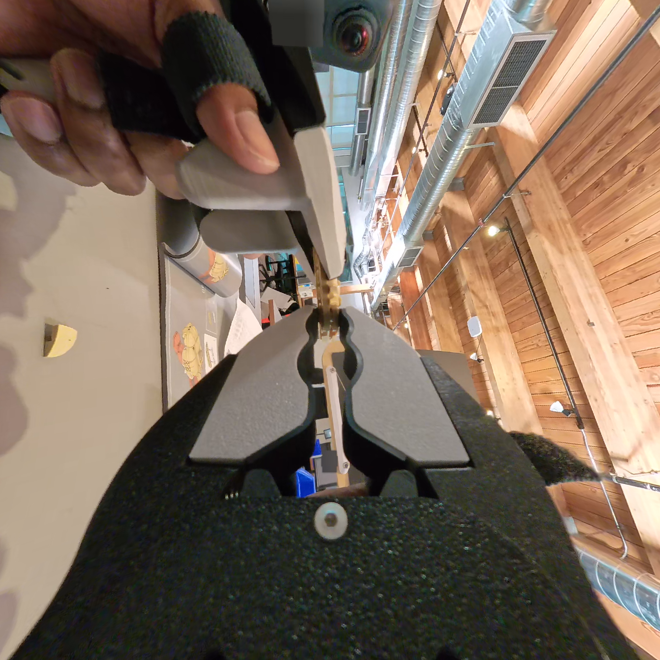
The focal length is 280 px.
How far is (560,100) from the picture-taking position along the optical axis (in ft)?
8.321

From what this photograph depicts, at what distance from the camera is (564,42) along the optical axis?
2.445 metres

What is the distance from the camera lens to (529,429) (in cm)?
321.7

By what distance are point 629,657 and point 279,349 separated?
9.2 cm

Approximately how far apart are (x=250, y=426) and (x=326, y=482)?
205.8cm

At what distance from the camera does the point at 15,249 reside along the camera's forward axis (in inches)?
5.08

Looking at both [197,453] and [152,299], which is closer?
[197,453]

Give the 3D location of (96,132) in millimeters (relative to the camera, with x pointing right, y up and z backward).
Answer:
(-92, 78, -109)

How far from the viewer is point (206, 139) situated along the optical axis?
104 mm

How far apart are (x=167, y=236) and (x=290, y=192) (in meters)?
0.223

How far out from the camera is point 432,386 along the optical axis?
0.084 m

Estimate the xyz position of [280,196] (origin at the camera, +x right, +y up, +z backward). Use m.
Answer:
(-0.019, 0.052, -0.108)

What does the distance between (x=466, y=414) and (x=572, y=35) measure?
3.966m

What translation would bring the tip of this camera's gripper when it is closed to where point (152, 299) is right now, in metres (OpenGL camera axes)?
(-0.151, 0.016, -0.091)

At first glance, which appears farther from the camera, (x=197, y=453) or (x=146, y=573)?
(x=197, y=453)

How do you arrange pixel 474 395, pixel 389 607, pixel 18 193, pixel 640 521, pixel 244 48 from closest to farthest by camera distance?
pixel 389 607 < pixel 244 48 < pixel 18 193 < pixel 474 395 < pixel 640 521

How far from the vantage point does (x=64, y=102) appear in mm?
102

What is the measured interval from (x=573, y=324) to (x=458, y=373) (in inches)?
89.49

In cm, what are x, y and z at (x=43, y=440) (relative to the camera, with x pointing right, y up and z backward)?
(-13.6, -5.2, -13.1)

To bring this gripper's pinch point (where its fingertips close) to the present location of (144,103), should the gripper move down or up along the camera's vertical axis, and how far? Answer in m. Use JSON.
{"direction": "up", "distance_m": 0.073}

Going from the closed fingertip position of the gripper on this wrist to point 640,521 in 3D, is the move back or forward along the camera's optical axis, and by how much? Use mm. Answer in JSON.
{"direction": "forward", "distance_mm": 1821}

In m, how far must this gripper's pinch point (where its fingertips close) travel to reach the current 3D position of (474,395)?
0.754

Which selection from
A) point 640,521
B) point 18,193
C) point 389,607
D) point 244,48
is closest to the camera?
point 389,607

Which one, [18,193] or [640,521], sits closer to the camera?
[18,193]

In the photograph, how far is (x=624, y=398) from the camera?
83.11 inches

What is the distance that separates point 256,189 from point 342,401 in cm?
54.2

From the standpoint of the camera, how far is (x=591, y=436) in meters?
2.639
